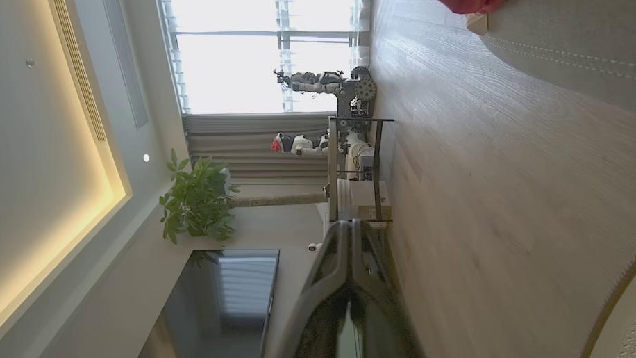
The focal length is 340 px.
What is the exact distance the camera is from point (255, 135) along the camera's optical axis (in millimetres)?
4216

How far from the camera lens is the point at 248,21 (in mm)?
3801

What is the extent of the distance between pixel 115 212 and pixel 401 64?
9.592 ft

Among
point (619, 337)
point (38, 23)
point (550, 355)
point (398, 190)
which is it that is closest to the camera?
point (619, 337)

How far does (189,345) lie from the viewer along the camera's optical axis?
2.39 meters

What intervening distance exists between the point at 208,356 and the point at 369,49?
3.16m

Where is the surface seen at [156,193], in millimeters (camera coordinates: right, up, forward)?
(-1948, -178, 4374)

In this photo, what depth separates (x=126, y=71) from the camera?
152.04 inches

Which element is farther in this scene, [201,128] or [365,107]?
[201,128]

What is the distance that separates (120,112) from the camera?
12.288 feet

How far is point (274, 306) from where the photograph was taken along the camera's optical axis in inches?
103.19

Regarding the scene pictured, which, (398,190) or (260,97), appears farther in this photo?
(260,97)

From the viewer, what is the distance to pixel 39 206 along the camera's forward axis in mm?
2823

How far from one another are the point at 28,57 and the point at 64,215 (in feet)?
4.20

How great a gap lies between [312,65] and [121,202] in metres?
2.43

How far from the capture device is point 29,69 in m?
2.79

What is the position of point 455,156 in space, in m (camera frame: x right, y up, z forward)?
(0.536, 0.085, 1.305)
